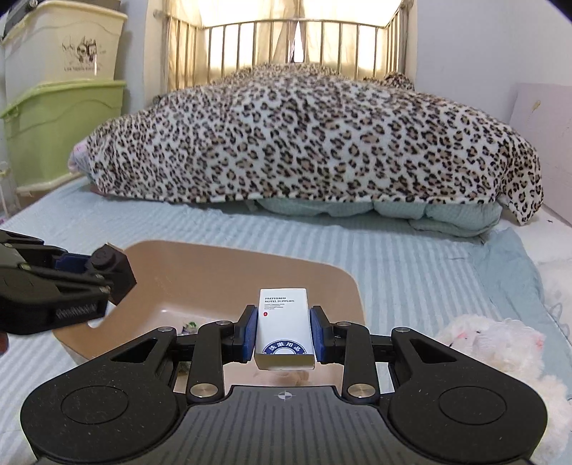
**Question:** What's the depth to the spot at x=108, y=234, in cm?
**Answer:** I'd say 54.5 cm.

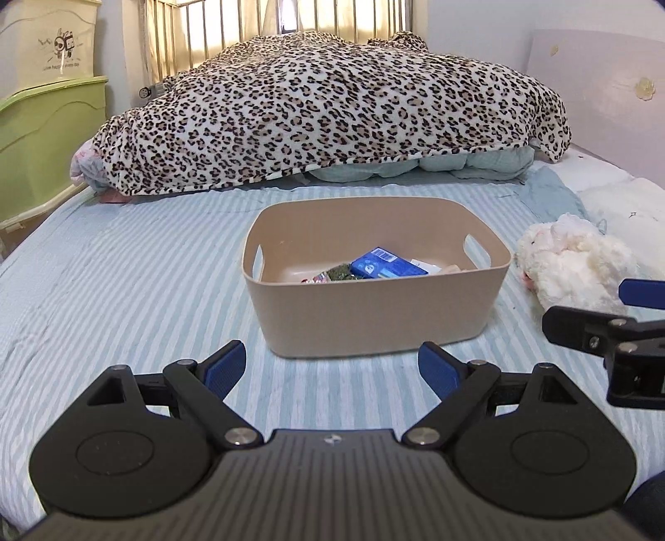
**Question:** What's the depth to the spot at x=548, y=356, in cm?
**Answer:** I'd say 31.1 cm.

